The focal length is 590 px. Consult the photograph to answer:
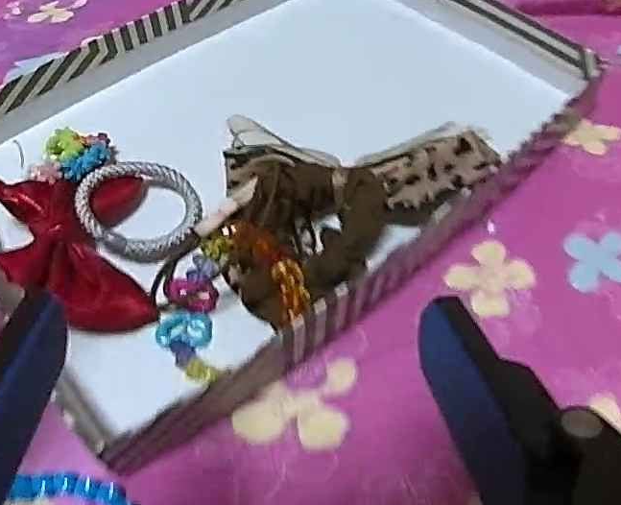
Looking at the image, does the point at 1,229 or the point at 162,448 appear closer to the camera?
the point at 162,448

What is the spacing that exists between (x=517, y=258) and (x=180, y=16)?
0.25 metres

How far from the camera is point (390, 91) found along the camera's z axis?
0.34 metres

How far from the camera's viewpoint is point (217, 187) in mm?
294

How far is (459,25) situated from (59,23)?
30.9 cm

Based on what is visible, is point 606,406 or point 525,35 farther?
point 525,35

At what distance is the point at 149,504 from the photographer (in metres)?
0.20

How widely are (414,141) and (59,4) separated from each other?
0.35 m

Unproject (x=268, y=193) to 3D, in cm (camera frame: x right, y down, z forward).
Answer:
(-1.8, -2.5, 24.5)

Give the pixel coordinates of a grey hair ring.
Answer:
(159, 171)

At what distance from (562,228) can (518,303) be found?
0.05m

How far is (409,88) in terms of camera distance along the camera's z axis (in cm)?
33.9

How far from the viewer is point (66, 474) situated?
0.20 meters

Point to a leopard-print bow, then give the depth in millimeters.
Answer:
[434, 172], 256 millimeters

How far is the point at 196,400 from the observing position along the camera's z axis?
0.20 m

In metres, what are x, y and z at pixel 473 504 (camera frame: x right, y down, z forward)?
(0.062, 0.095, 0.200)

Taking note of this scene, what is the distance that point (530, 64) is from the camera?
13.44 inches

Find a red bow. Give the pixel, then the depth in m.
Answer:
[71, 259], 0.241 m

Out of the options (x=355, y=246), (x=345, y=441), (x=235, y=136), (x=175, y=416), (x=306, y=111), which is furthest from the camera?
(x=306, y=111)

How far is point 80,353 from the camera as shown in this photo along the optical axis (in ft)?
0.78
